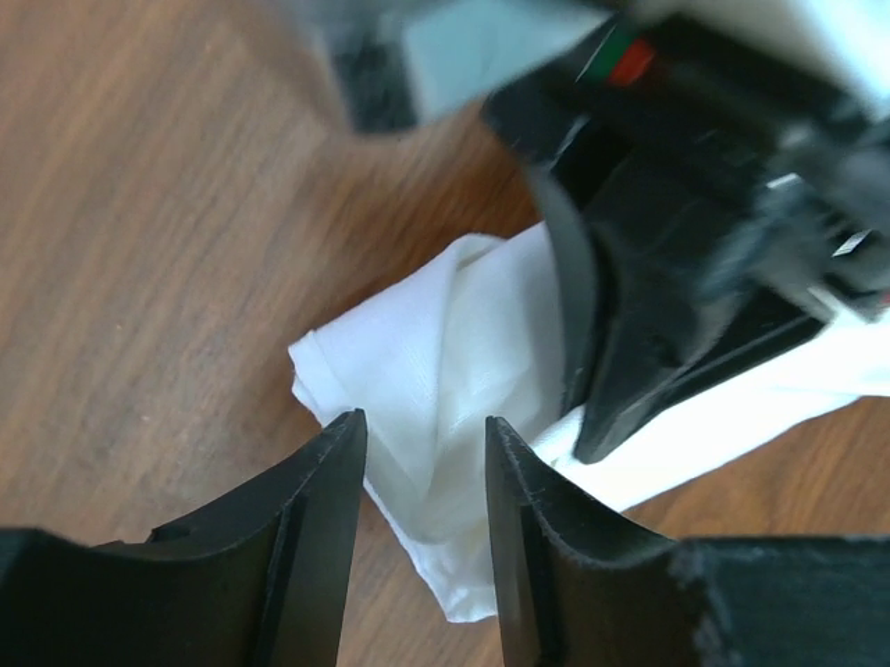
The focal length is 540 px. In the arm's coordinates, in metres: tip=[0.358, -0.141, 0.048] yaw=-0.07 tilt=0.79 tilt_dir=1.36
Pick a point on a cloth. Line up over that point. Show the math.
Cloth: pixel (452, 348)
Where the gripper would land: (419, 416)
Error right in the image ≈ 0.012 m
Error up in the image ≈ 0.020 m
Image right, in the arm's axes = (cos(yaw), sin(yaw)) = (cos(-0.07), sin(-0.07)) = (0.998, -0.070)
Image up, in the arm's axes = (-sin(yaw), cos(yaw)) = (0.070, 0.998)
Move = error right · image right + error up · image up = 0.012 · (0.998, -0.070) + 0.020 · (0.070, 0.998) = (0.013, 0.019) m
New position = tip + move = (0.358, -0.141) + (0.013, 0.019) = (0.371, -0.122) m
Length of the move = √(0.013² + 0.019²) = 0.023 m
Already lined up (within 0.02 m)? 0.023 ≥ 0.02, so no
